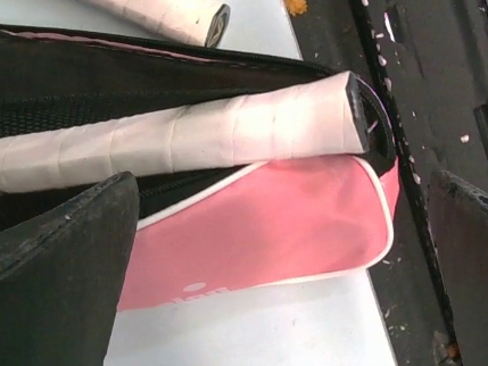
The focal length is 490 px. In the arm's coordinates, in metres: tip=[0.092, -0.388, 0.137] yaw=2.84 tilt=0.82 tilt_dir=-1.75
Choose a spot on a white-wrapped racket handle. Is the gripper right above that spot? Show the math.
White-wrapped racket handle: pixel (294, 122)
Where the gripper would land: (296, 163)
Error right in the picture ≈ 0.000 m
Error up in the picture ≈ 0.017 m
Picture right, in the arm's axes = (cos(yaw), sin(yaw)) = (cos(2.84), sin(2.84)) = (-0.955, 0.297)
Picture up, in the arm's axes = (-sin(yaw), cos(yaw)) = (-0.297, -0.955)
Move = error right × picture right + error up × picture up = 0.000 × (-0.955, 0.297) + 0.017 × (-0.297, -0.955) = (-0.005, -0.016) m
Target = tip + move = (0.092, -0.388) + (-0.005, -0.016) = (0.087, -0.404) m
Distance to move = √((-0.005)² + (-0.016)²) = 0.017 m
Lined up (within 0.02 m)? 0.017 < 0.02, so yes
